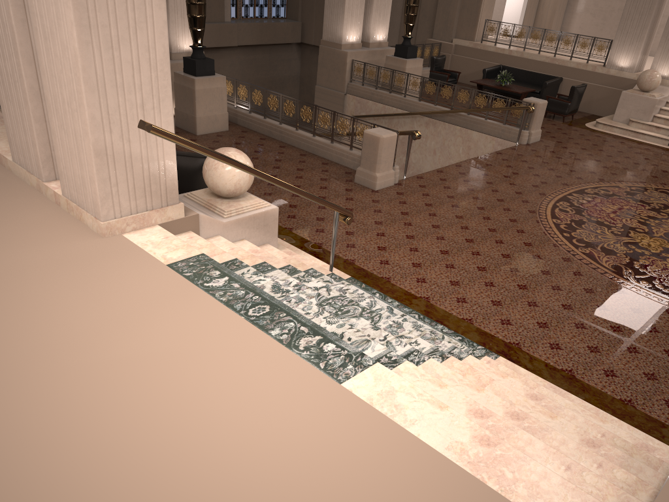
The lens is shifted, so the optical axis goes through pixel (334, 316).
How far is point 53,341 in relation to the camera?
3.38 meters

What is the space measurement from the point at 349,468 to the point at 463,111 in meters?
11.0

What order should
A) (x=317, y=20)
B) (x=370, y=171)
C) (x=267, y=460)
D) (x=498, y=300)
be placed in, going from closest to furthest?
1. (x=267, y=460)
2. (x=498, y=300)
3. (x=370, y=171)
4. (x=317, y=20)

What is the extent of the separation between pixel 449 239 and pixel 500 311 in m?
1.74

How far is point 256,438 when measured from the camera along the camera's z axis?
2858mm

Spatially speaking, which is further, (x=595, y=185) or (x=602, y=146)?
(x=602, y=146)

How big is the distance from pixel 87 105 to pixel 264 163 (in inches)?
215

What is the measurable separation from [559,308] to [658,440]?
212 cm

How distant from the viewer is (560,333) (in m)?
5.76

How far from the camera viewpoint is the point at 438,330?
5.06 meters

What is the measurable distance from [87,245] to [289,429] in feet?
8.21

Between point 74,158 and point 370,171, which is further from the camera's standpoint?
point 370,171

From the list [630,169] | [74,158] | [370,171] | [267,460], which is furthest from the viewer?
[630,169]

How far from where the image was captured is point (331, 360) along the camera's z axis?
11.3 feet

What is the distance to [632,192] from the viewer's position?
32.0 ft

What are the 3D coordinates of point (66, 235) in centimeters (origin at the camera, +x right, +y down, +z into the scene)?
(-211, -64, 454)

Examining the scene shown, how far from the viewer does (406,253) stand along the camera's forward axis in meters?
7.00

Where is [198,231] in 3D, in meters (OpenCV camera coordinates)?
(-1.23, -0.77, 5.19)

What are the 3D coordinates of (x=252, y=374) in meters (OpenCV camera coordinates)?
(-0.47, 0.33, 3.28)

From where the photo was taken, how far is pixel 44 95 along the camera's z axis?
188 inches

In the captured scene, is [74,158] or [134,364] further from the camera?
[74,158]

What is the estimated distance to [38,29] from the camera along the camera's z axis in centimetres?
414

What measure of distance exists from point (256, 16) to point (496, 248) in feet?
56.0
